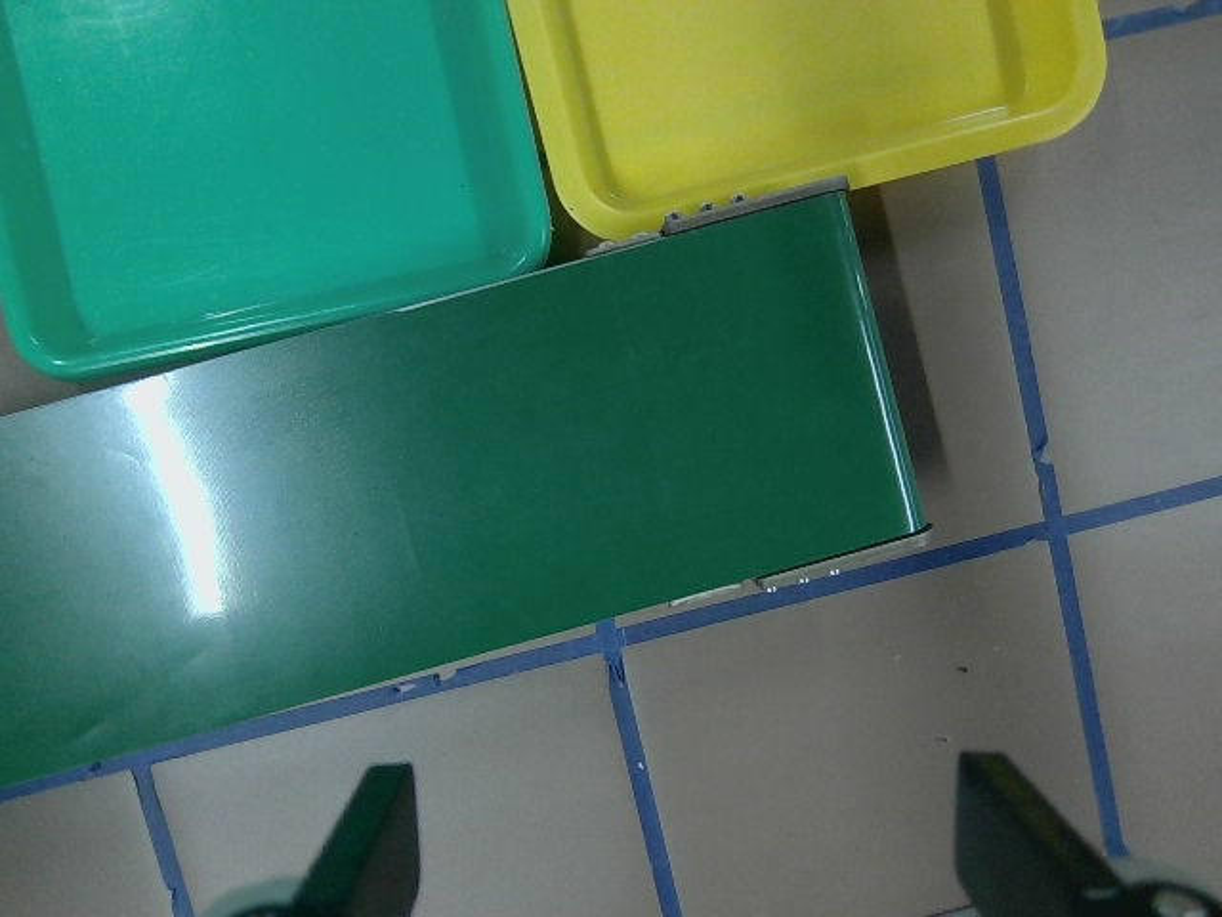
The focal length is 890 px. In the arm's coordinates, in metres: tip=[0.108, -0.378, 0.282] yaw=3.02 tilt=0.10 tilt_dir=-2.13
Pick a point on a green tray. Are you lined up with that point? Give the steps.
Green tray: pixel (231, 172)
Going straight down, the gripper lands at: (624, 584)
Gap right in the image ~ -0.181 m
Gap up in the image ~ 0.193 m
Image right, in the arm's axes = (cos(yaw), sin(yaw)) = (cos(3.02), sin(3.02)) = (-0.993, 0.121)
Image up, in the arm's axes = (-sin(yaw), cos(yaw)) = (-0.121, -0.993)
Move = gap right * image right + gap up * image up = -0.181 * (-0.993, 0.121) + 0.193 * (-0.121, -0.993) = (0.156, -0.214) m
Target = tip + move = (0.108, -0.378) + (0.156, -0.214) = (0.264, -0.592) m
Distance to move = sqrt(0.156**2 + (-0.214)**2) = 0.265 m
Lined up (within 0.02 m)? 0.265 >= 0.02, so no
